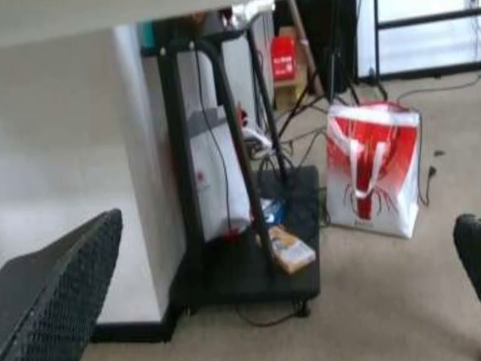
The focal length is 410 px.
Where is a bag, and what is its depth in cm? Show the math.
Position in the image: (372, 155)
Edge pixels: (327, 168), (418, 170)
Size in pixels = sqrt((418 - 327)**2 + (170 - 168)**2) = 91 px
Physical size ~ 27.2 cm
Depth = focal length * physical size / size in pixels = 410 * 27.2 / 91 = 122.5 cm
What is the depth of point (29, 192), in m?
0.97
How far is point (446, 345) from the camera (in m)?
0.92
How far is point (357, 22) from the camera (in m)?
2.58
